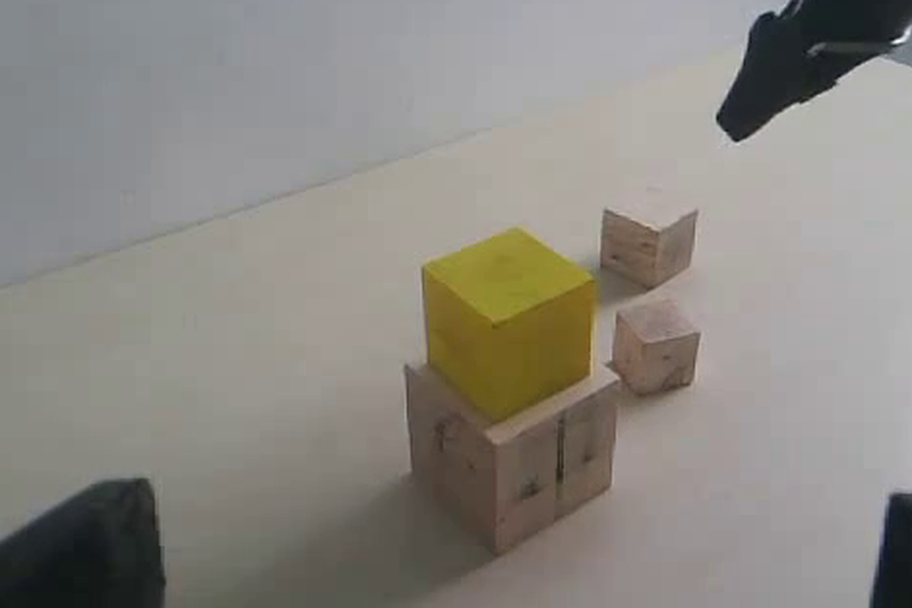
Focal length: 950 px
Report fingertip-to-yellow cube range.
30.9 centimetres.
